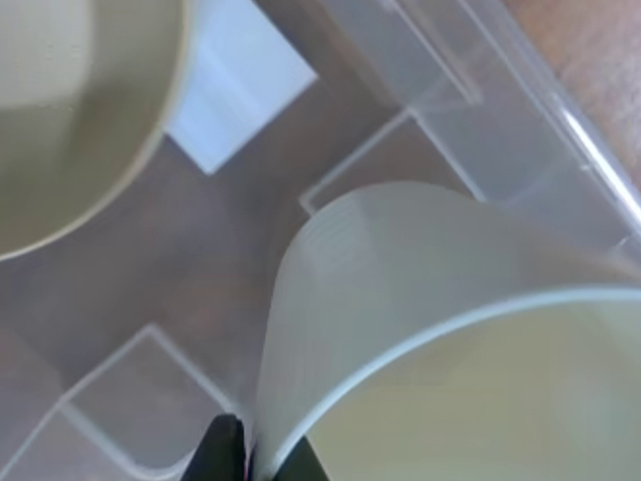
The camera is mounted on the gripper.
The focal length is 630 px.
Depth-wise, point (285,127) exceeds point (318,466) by 227 mm.
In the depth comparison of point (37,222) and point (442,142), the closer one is point (37,222).
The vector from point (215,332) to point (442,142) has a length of 150 mm.
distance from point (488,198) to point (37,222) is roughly 214 mm
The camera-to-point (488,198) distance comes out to 324 mm.
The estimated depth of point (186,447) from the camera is 347 mm.
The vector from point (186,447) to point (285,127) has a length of 184 mm.
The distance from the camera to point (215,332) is 329 mm.
